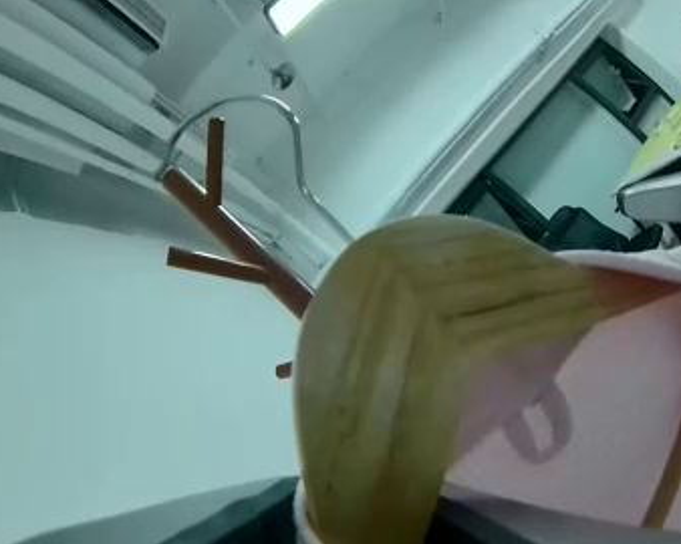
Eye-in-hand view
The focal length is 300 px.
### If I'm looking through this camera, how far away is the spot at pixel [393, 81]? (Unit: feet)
7.1

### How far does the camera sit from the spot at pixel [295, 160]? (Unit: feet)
7.3

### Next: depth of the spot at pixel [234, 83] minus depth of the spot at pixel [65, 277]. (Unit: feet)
3.0

